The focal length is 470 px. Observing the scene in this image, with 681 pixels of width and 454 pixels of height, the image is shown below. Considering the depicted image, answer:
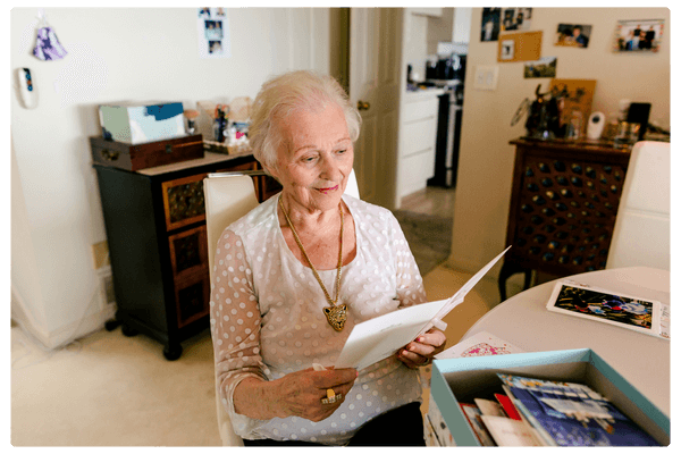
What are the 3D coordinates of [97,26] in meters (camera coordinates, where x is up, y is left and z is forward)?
(0.86, 1.04, 2.00)

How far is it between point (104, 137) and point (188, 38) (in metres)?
0.68

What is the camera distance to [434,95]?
175 inches

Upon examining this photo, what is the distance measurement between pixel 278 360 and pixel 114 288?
5.44 ft

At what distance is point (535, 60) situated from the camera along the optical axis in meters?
2.44

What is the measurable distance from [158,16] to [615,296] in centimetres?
218

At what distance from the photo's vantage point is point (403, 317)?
2.47 ft

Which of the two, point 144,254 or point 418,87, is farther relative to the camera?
point 418,87

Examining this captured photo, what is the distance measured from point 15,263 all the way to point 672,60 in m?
3.15

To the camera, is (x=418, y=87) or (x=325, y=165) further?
(x=418, y=87)

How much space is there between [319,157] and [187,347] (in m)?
1.57

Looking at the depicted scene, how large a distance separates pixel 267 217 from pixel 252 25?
1929 millimetres

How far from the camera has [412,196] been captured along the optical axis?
449 cm

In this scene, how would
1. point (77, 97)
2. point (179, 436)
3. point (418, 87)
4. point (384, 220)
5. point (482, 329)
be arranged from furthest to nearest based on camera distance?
point (418, 87)
point (77, 97)
point (179, 436)
point (384, 220)
point (482, 329)

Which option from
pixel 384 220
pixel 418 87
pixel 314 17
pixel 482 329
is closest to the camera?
pixel 482 329

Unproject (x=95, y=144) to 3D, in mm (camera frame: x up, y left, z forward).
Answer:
(365, 1084, 2072)

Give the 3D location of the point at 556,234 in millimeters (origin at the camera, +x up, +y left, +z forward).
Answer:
(-36, -1066, 2305)

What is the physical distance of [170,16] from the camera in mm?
2240

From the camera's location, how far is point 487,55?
8.43ft

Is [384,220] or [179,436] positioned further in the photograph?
[179,436]

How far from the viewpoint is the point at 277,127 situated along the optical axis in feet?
3.32

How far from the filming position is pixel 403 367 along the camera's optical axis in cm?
107

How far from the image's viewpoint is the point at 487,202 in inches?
111
